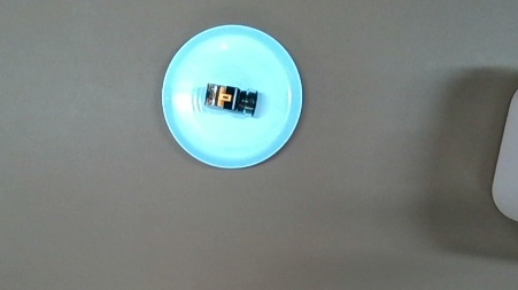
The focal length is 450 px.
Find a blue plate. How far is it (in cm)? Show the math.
Location: (240, 57)
Opposite edges: (232, 25), (232, 167)
Apparent span = 167 − 25 = 142 px
Physical span ≈ 18.4 cm
Depth = focal length × physical span ÷ apparent span = 450 × 18.4 ÷ 142 = 58.3 cm
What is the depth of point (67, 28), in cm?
59.3
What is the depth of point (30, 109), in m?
0.611
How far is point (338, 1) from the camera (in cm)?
58.0
